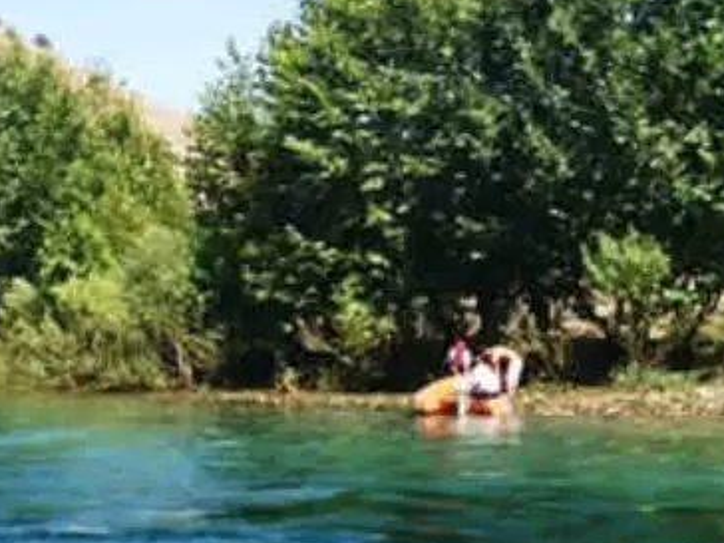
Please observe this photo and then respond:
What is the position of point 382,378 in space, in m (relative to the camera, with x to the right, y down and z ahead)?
(0.43, 2.17, 40.36)

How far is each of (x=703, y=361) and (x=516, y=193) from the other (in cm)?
476

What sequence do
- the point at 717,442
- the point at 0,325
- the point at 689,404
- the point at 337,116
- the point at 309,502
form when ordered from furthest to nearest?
the point at 0,325, the point at 337,116, the point at 689,404, the point at 717,442, the point at 309,502

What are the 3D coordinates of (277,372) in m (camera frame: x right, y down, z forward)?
(-1.73, 2.09, 41.24)

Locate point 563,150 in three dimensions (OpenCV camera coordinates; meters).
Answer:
(3.71, -2.22, 36.74)

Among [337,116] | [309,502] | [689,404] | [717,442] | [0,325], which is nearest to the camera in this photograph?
[309,502]

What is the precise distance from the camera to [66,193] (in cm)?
5367

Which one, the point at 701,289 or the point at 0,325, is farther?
the point at 0,325

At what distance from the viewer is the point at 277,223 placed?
4121 centimetres

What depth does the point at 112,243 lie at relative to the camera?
50170 millimetres

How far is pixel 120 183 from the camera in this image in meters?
53.5

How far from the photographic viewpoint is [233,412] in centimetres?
3598

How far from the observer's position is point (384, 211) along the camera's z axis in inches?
1524

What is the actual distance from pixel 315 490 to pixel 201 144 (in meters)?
21.0

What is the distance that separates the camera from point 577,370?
38.4m

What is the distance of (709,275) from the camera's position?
37129 mm

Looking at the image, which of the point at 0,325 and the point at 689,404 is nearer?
the point at 689,404

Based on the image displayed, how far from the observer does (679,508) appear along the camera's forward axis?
20.6 m

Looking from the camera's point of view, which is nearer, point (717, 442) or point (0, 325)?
point (717, 442)

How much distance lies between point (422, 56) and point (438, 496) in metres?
18.5

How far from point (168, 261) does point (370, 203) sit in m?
6.36

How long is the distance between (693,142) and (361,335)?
772cm

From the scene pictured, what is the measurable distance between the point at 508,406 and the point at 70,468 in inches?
385
